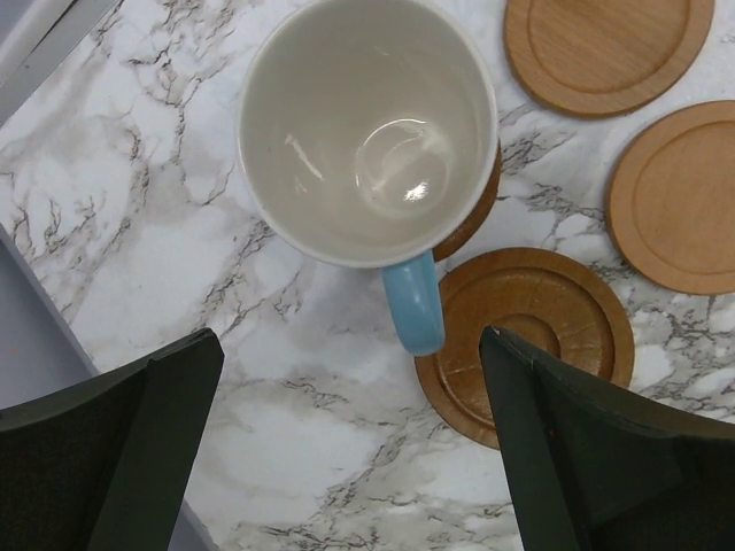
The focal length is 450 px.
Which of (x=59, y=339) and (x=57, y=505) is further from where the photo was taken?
(x=59, y=339)

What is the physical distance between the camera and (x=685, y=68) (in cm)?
20.4

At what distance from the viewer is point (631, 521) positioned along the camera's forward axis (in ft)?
0.219

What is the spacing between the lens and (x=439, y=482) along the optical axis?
0.862 feet

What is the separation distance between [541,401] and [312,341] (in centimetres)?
18.5

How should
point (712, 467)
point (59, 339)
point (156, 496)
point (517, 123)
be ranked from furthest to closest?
point (59, 339) → point (517, 123) → point (156, 496) → point (712, 467)

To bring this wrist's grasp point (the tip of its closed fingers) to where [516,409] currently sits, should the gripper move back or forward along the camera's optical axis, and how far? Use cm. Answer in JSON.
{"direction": "back", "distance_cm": 3.4}

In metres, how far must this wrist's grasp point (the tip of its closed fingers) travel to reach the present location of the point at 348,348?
0.118

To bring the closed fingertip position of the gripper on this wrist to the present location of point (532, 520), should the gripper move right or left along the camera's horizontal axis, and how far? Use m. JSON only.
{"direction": "right", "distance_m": 0.045}

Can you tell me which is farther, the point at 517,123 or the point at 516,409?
the point at 517,123

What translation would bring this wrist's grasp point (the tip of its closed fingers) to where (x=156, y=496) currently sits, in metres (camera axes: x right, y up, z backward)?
(-0.043, -0.032, 0.045)

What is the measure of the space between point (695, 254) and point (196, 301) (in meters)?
0.275

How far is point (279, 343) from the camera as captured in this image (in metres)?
0.274

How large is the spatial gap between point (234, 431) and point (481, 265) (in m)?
0.187

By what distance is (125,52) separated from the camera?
27.3 centimetres

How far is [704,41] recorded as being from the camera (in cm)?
20.2

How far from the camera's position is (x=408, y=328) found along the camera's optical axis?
147 mm

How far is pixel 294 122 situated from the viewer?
16.5cm

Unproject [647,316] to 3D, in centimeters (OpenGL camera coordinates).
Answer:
(14.0, -1.8, -22.7)

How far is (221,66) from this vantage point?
261 mm

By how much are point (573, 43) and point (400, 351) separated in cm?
18.0

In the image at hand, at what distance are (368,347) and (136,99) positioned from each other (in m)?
0.208

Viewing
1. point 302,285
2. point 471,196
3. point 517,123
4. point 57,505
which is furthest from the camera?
point 302,285

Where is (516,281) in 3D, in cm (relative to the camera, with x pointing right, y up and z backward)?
(7.4, 0.0, -23.0)

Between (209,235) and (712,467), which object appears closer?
(712,467)

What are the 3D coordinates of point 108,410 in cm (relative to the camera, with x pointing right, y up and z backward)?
(-5.0, -2.5, -8.5)

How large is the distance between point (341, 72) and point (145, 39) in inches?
7.14
